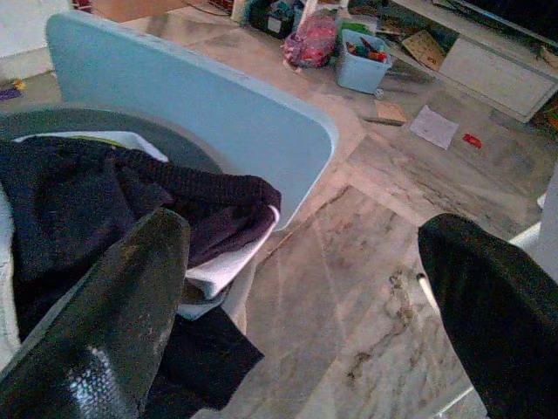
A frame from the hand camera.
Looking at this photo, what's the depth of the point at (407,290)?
About 106.8 cm from the camera.
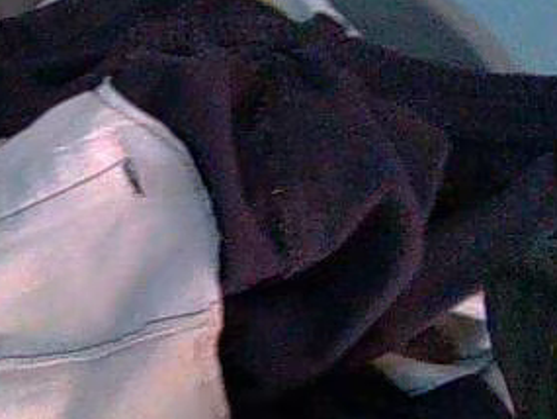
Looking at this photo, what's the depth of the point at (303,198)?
About 21.9 cm from the camera.
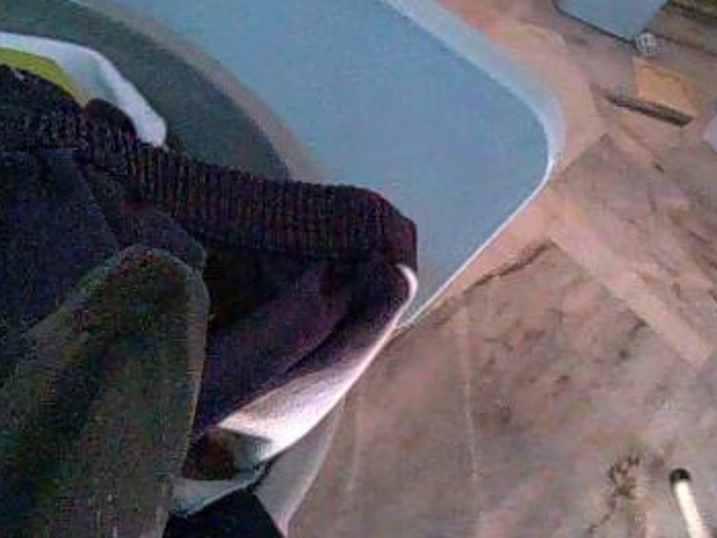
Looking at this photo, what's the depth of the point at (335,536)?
About 92.4 cm from the camera.
